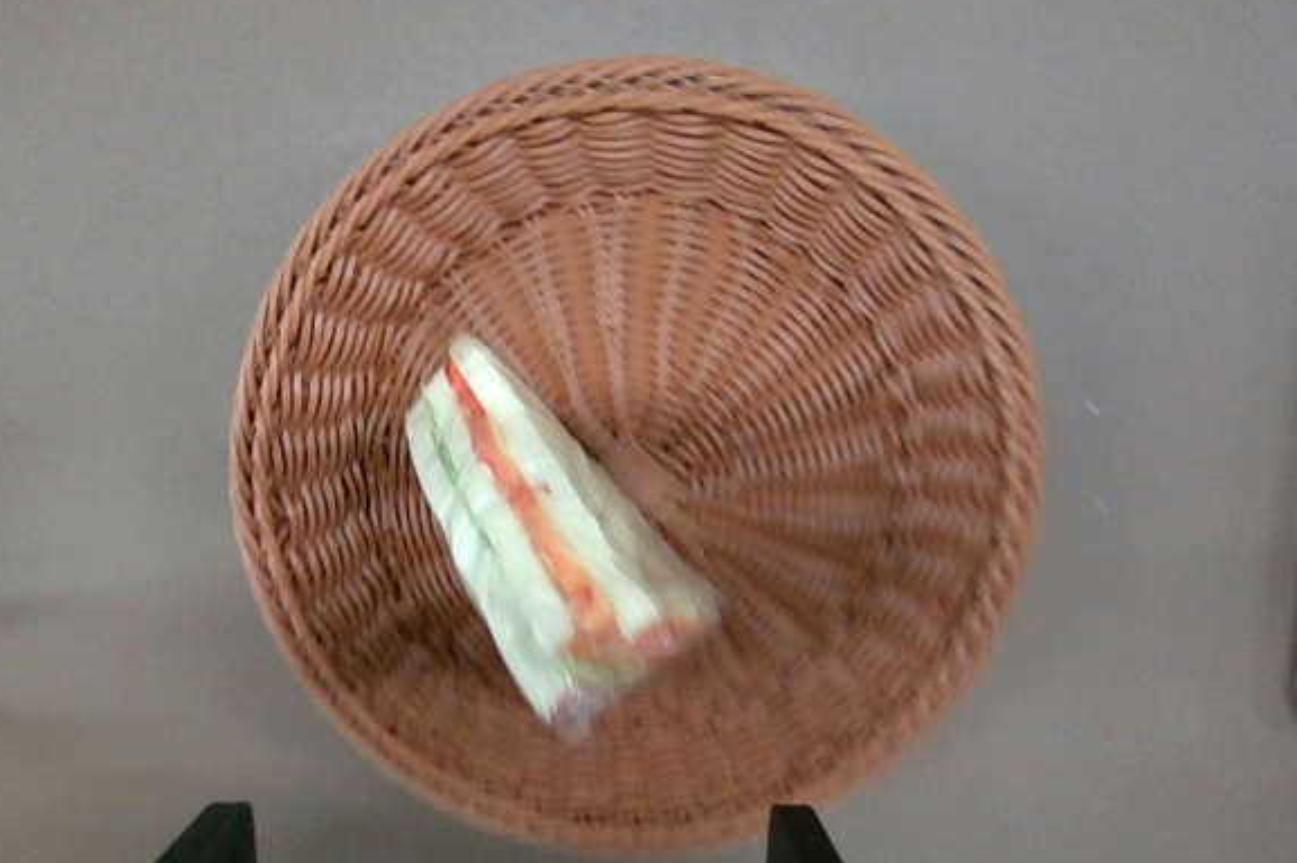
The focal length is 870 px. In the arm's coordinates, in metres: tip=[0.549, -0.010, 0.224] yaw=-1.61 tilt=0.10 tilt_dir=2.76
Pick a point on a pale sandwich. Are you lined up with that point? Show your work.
Pale sandwich: pixel (551, 538)
Going straight down, the gripper lands at: (550, 634)
Offset right in the picture ≈ -0.001 m
Offset up in the picture ≈ 0.024 m
Picture right, in the arm's axes = (cos(yaw), sin(yaw)) = (cos(-1.61), sin(-1.61)) = (-0.039, -0.999)
Picture up, in the arm's axes = (-sin(yaw), cos(yaw)) = (0.999, -0.039)
Move = offset right × picture right + offset up × picture up = -0.001 × (-0.039, -0.999) + 0.024 × (0.999, -0.039) = (0.024, 0.000) m
Target = tip + move = (0.549, -0.010) + (0.024, 0.000) = (0.573, -0.010) m
Length of the move = √(0.024² + 0.000²) = 0.024 m
Lined up (within 0.02 m)? 0.024 ≥ 0.02, so no
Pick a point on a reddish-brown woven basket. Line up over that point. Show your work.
Reddish-brown woven basket: pixel (880, 470)
Going straight down, the gripper lands at: (550, 634)
Offset right in the picture ≈ 0.126 m
Offset up in the picture ≈ 0.028 m
Picture right, in the arm's axes = (cos(yaw), sin(yaw)) = (cos(-1.61), sin(-1.61)) = (-0.039, -0.999)
Picture up, in the arm's axes = (-sin(yaw), cos(yaw)) = (0.999, -0.039)
Move = offset right × picture right + offset up × picture up = 0.126 × (-0.039, -0.999) + 0.028 × (0.999, -0.039) = (0.023, -0.127) m
Target = tip + move = (0.549, -0.010) + (0.023, -0.127) = (0.572, -0.137) m
Length of the move = √(0.023² + (-0.127)²) = 0.129 m
Lined up to begin with (within 0.02 m)? 0.129 ≥ 0.02, so no
